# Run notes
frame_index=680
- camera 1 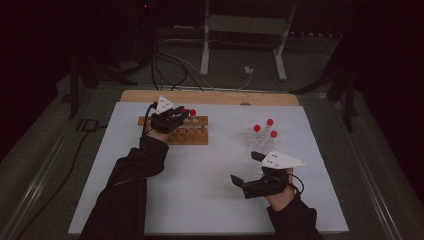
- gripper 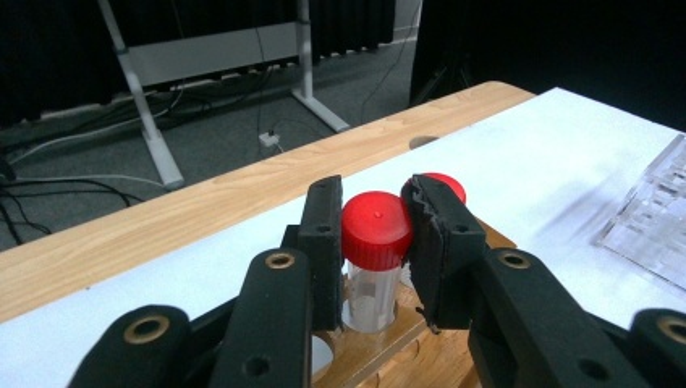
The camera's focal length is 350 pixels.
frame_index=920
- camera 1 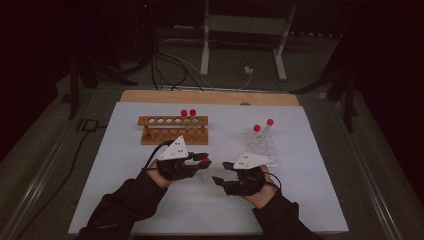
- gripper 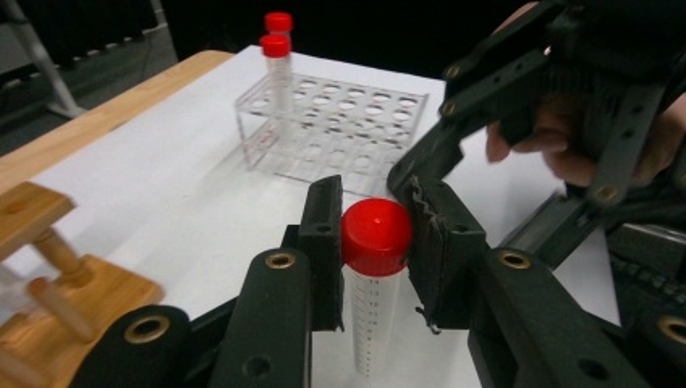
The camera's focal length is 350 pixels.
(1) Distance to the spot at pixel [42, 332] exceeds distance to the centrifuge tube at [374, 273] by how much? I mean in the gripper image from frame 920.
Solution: 0.12 m.
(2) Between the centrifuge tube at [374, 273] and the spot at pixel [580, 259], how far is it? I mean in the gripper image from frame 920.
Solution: Roughly 0.25 m.
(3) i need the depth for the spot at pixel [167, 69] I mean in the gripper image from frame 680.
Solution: Approximately 1.41 m.
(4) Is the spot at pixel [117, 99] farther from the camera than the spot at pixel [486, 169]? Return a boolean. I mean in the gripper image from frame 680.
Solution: true
